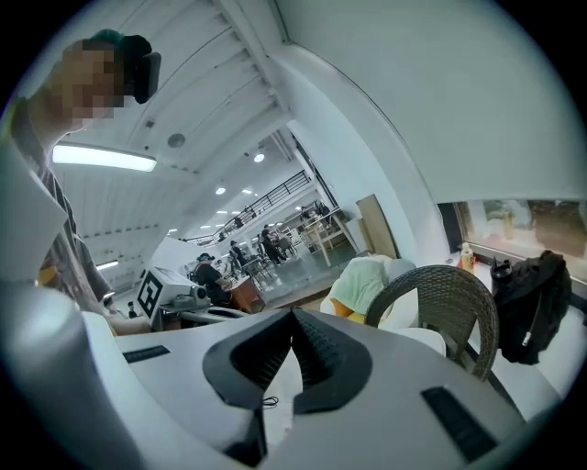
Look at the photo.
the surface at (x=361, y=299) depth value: 0.91 meters
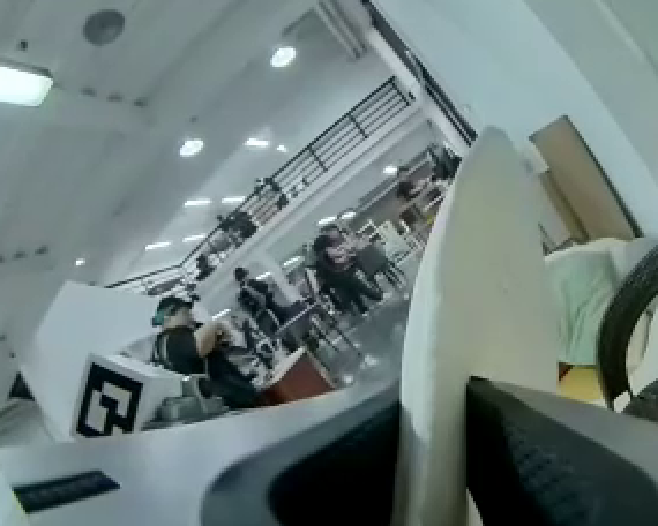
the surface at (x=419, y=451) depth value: 0.09 meters
